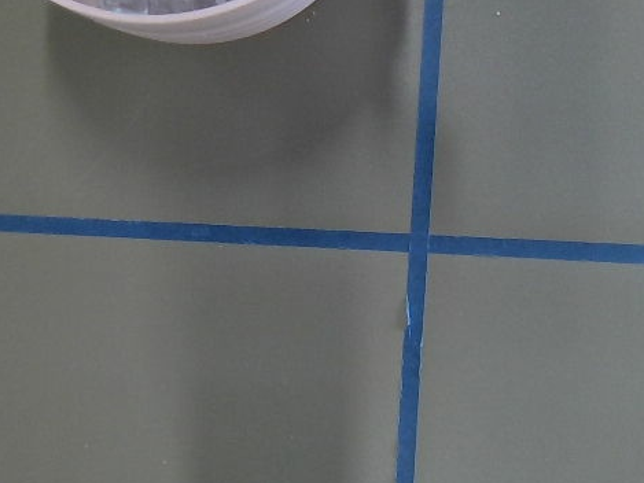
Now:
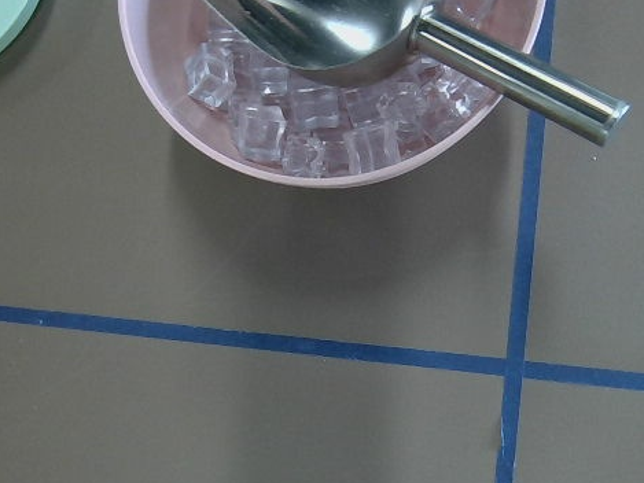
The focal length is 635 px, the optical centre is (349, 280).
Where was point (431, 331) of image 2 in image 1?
[331, 209]
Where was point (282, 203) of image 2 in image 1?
[168, 82]
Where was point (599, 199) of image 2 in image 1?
[503, 59]
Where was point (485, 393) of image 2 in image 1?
[389, 271]
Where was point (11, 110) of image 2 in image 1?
out of view
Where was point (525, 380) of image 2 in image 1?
[430, 256]
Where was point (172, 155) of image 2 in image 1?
[48, 37]
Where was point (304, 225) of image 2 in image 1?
[192, 104]
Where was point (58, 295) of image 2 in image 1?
out of view
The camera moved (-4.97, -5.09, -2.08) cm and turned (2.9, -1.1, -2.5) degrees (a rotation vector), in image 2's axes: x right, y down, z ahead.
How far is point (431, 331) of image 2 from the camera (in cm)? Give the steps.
Match in image 1: (331, 209)
Lens distortion: small
Without the rotation = (331, 209) rotated by (-2.9, 1.1, 2.5) degrees = (346, 241)
Parallax in y = 241 − 331 = -90 px
Pixels from centre = 241 − 280 = -39 px
Depth = (focal length × move down − pixels from centre × move ahead) / parallax = (635 × (-5.09) − (-39) × (-2.08)) / (-90) = (-3232.15 − 81.12) / (-90) = -3313.27 / (-90) = 36.8 cm
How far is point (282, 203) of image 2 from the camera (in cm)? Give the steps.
Match in image 1: (168, 82)
Lens distortion: small
Without the rotation = (168, 82) rotated by (-2.9, 1.1, 2.5) degrees = (192, 110)
Parallax in y = 110 − 203 = -93 px
Pixels from centre = 110 − 280 = -170 px
Depth = (focal length × move down − pixels from centre × move ahead) / parallax = (635 × (-5.09) − (-170) × (-2.08)) / (-93) = (-3232.15 − 353.6) / (-93) = -3585.75 / (-93) = 38.6 cm
